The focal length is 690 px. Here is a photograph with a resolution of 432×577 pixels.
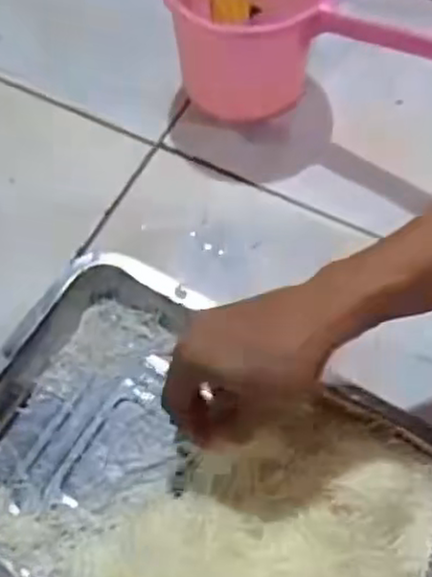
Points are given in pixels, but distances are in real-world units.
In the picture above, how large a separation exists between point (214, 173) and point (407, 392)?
24.9 cm

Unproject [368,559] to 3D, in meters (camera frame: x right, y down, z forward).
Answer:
(0.096, 0.172, 0.432)

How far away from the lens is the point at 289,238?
595 mm

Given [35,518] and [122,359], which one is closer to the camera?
[35,518]

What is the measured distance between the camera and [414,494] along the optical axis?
0.464m

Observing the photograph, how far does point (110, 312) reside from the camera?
1.762 ft

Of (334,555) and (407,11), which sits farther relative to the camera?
(407,11)

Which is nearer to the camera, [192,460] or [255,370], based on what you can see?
[255,370]

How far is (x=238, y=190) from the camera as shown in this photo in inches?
23.86

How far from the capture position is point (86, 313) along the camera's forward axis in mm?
534

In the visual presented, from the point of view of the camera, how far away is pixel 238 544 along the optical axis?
0.454 meters

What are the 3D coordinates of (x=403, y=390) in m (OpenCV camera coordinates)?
(0.143, 0.079, 0.524)

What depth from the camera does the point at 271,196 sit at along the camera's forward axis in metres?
0.603

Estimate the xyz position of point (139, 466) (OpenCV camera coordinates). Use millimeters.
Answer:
(-56, 130, 496)

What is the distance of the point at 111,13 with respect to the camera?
730 millimetres

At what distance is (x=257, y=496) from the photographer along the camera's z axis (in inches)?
18.92

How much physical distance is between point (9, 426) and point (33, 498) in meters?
0.057

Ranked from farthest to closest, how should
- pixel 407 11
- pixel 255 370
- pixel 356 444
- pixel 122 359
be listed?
pixel 407 11
pixel 122 359
pixel 356 444
pixel 255 370

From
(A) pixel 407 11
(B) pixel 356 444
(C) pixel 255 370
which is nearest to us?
(C) pixel 255 370

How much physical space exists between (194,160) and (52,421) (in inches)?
10.47

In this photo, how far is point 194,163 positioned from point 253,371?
26.9cm

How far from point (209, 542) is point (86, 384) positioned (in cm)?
14.8

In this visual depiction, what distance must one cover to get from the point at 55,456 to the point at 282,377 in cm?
19.9
